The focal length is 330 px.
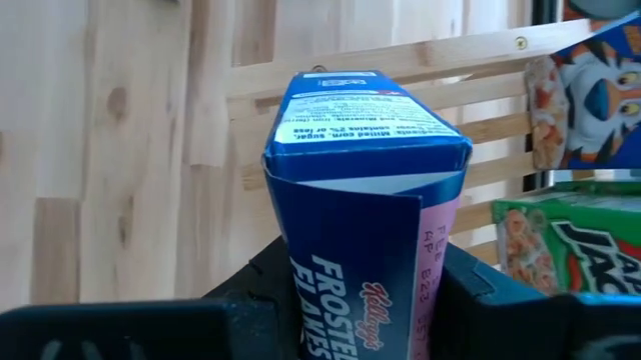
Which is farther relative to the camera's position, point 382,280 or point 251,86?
point 251,86

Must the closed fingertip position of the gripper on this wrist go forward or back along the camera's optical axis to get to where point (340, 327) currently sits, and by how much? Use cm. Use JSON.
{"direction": "back", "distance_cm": 4.1}

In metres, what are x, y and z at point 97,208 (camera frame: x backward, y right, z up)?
(-0.323, -0.229, -0.028)

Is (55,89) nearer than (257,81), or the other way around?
(257,81)

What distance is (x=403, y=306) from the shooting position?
65mm

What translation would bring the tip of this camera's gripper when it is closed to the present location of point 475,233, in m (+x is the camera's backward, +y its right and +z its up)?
(-0.099, 0.085, -0.016)

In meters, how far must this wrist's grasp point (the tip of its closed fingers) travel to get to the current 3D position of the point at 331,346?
0.042

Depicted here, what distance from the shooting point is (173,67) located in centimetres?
33.5

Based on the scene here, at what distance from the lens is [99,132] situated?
0.323 meters

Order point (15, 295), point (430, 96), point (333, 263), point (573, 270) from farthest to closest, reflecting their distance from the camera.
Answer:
point (15, 295)
point (430, 96)
point (573, 270)
point (333, 263)

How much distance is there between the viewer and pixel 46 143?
31.4cm

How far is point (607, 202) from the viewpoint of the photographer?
15.2 centimetres

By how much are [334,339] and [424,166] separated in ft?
0.140

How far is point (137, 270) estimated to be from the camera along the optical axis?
1.081ft

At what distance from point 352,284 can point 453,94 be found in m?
0.180

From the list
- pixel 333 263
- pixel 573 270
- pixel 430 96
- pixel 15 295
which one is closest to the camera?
pixel 333 263

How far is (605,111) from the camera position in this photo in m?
0.168

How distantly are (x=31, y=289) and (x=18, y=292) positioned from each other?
0.036ft

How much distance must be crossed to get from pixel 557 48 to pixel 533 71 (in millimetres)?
38

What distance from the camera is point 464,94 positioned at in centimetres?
20.8

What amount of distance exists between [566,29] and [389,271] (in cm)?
25.3

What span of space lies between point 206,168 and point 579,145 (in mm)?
313

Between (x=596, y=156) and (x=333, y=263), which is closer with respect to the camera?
(x=333, y=263)

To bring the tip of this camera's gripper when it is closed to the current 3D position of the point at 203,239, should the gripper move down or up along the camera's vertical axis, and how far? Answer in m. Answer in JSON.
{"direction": "down", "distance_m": 0.044}

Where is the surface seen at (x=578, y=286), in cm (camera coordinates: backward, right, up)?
(-15.9, 12.4, -5.2)

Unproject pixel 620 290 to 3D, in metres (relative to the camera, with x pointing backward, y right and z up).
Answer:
(-0.140, 0.128, -0.048)

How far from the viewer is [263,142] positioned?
18.7cm
